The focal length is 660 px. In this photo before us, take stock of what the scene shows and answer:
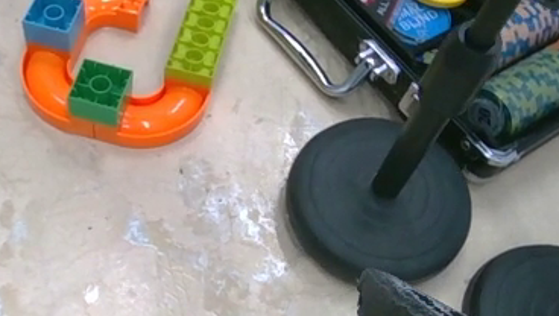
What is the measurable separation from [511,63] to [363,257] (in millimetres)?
186

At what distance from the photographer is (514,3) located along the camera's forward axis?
0.270 metres

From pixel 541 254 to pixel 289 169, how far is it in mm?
158

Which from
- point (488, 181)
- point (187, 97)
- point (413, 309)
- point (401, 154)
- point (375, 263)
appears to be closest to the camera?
point (413, 309)

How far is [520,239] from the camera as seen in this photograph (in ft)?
1.438

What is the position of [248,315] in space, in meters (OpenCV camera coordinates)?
(-0.018, 0.090, 0.373)

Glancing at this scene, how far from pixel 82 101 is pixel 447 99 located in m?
0.203

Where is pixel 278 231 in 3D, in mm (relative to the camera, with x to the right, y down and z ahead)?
(-2, 45, 406)

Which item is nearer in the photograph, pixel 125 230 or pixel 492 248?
pixel 125 230

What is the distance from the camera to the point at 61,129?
16.16 inches

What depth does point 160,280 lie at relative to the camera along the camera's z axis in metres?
0.373

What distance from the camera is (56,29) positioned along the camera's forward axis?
0.409 m

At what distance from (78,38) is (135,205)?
12.5 cm

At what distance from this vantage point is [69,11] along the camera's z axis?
0.430 meters

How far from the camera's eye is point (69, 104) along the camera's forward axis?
384 millimetres

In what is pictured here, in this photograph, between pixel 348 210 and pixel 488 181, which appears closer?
pixel 348 210

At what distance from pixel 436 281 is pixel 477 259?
3.3 centimetres

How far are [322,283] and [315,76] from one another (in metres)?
0.149

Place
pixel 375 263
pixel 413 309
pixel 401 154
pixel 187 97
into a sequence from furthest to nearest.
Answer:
pixel 187 97 → pixel 375 263 → pixel 401 154 → pixel 413 309

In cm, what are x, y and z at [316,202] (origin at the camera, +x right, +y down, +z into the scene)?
(2.0, 2.7, 39.5)

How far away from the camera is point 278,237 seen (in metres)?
0.403

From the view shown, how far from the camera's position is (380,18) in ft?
1.606

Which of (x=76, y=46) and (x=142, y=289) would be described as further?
(x=76, y=46)
